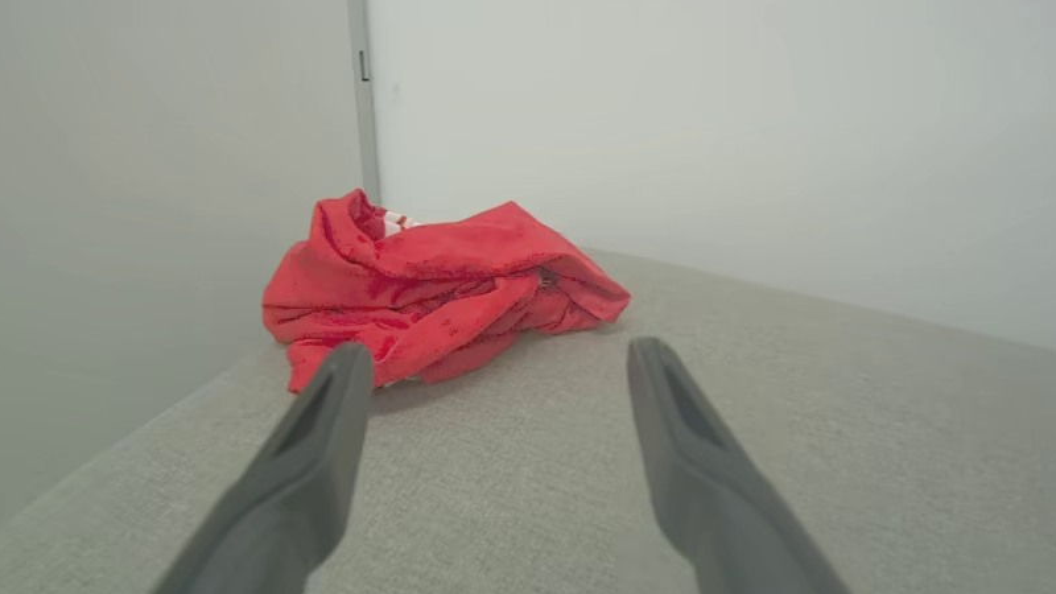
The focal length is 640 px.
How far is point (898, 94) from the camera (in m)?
0.577
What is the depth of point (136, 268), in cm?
61.5
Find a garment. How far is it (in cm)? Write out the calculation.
Location: (430, 292)
Opposite edges: (265, 294), (602, 273)
Size in the image = sqrt((602 - 265)^2 + (294 - 273)^2) = 338 px
Real size: about 21.3 cm
Distance = focal length * real size / size in the image = 640 * 21.3 / 338 = 40.3 cm
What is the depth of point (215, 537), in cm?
7.0
